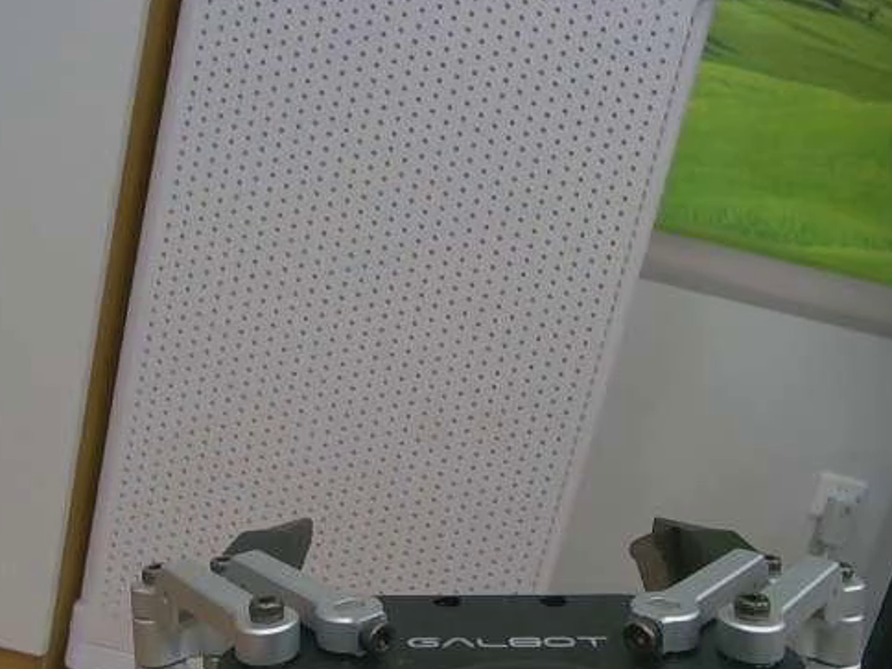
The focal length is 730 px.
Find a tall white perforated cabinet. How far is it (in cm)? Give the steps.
Position in the image: (408, 262)
Edge pixels: (143, 246), (622, 331)
Size in the image = √((622 - 143)² + (331 - 246)²) = 486 px
Physical size ≈ 53.6 cm
Depth = focal length · physical size / size in the image = 730 · 53.6 / 486 = 80.5 cm
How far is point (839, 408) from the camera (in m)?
1.27
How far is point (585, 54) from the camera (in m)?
0.75
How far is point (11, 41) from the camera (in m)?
0.76
